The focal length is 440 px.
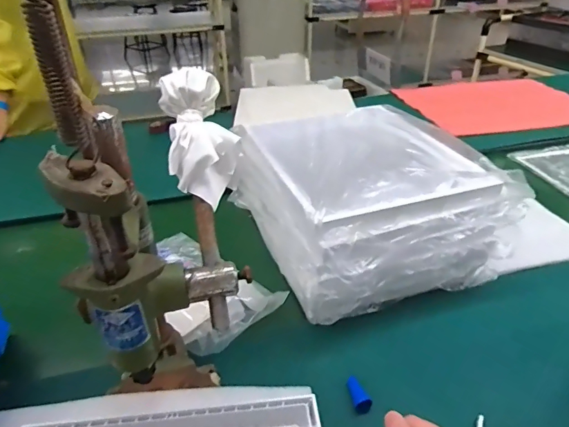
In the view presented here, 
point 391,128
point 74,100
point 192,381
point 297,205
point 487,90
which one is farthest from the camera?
point 487,90

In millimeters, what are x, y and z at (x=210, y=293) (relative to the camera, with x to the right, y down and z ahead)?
(-62, 68, 368)

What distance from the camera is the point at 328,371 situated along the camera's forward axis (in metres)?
0.546

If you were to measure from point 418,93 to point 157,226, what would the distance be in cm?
93.0

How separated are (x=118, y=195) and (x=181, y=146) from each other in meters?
0.131

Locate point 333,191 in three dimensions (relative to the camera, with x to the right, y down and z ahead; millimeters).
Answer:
(64, -29, 571)

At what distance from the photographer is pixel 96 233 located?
0.963 feet

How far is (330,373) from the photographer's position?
545mm

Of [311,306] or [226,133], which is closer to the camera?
[226,133]

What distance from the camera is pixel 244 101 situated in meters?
1.258

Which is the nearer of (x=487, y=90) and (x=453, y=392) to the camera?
(x=453, y=392)

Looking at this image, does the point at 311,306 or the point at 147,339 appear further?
the point at 311,306

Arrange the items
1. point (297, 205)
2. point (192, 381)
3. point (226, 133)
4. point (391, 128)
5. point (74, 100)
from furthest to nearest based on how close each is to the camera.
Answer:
1. point (391, 128)
2. point (297, 205)
3. point (192, 381)
4. point (226, 133)
5. point (74, 100)

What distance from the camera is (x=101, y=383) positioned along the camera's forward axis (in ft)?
1.651

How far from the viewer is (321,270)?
52.2 centimetres

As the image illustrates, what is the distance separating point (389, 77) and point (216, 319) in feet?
7.478

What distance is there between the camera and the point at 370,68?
2.569m

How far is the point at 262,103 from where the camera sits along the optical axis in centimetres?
125.6

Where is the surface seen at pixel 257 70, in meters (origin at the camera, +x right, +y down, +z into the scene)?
(-0.159, -0.855, 2.621)

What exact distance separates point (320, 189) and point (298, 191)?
30 mm

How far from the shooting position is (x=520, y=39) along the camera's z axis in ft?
6.283

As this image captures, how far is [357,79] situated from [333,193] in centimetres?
232.8

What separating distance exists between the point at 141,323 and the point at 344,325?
31.4 centimetres
